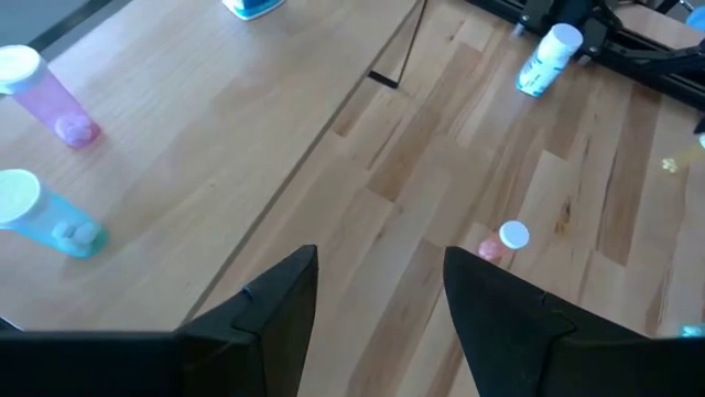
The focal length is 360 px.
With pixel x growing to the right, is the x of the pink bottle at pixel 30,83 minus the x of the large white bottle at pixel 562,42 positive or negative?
negative
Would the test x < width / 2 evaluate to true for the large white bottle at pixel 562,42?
no
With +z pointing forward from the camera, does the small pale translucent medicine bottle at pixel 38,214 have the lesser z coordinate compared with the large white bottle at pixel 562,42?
yes
